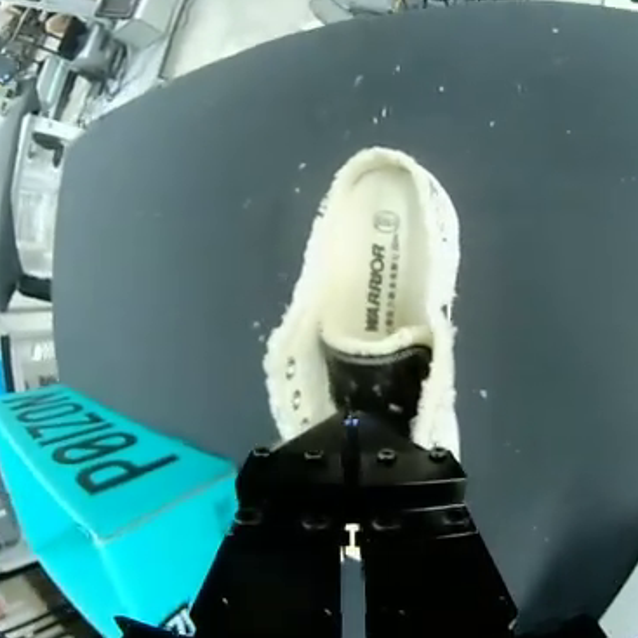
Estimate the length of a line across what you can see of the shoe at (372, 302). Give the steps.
Actual size ~ 7.5 cm
Edges: (292, 302), (452, 302)
Apparent size = 452 - 292 = 160 px
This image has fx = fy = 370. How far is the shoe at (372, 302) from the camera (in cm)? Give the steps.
Distance = focal length * actual size / apparent size = 370 * 7.5 / 160 = 17.3 cm
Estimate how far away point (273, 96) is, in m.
0.277
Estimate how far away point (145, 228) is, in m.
0.341
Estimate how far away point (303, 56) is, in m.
0.266
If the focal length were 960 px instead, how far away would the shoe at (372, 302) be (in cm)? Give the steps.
Distance = focal length * actual size / apparent size = 960 * 7.5 / 160 = 45.0 cm
